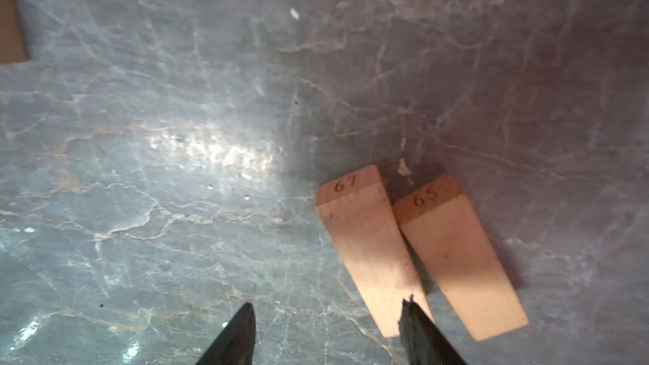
(1) Is the robot's tool lined up with the lettered plank located at (352, 203), allowing 2 centimetres of error?
Solution: no
(2) How far forward is the lettered plank located at (352, 203), measured from the fingertips along where the gripper points?
Solution: 1.5 centimetres
